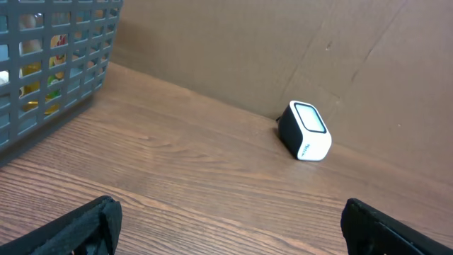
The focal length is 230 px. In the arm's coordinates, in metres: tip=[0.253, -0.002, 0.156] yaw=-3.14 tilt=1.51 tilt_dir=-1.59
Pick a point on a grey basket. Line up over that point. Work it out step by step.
Grey basket: pixel (49, 64)
Going straight down, the gripper lands: below the picture
Error right in the picture: about -0.180 m
Error up in the picture: about 0.172 m
Picture right, in the arm's axes = (cos(yaw), sin(yaw)) = (cos(-3.14), sin(-3.14)) = (-1.000, -0.002)
Picture up, in the arm's axes = (-sin(yaw), cos(yaw)) = (0.002, -1.000)
Move = error right * picture right + error up * picture up = -0.180 * (-1.000, -0.002) + 0.172 * (0.002, -1.000) = (0.180, -0.172) m
Goal = tip + move = (0.253, -0.002) + (0.180, -0.172) = (0.433, -0.174) m
Length of the move = sqrt(0.180^2 + (-0.172)^2) = 0.249 m
Already lined up (within 0.02 m)? 0.249 >= 0.02, so no
